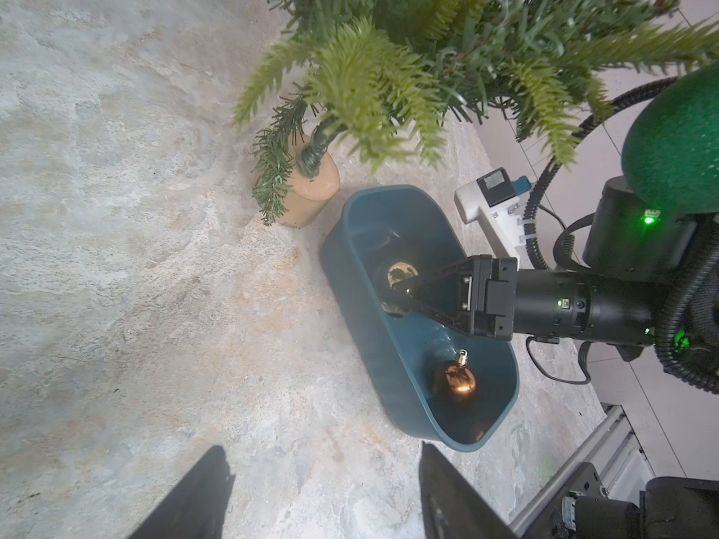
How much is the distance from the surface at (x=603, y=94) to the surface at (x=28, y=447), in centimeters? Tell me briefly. Approximately 36.2 centimetres.
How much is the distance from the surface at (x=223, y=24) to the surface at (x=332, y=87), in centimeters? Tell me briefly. Approximately 39.6 centimetres.
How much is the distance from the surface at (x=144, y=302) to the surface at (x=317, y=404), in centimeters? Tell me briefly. Approximately 16.1 centimetres.
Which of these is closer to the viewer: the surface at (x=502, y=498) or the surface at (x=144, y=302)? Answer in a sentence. The surface at (x=144, y=302) is closest.
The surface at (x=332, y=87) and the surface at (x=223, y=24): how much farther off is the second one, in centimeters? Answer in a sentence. That's about 27.6 centimetres.
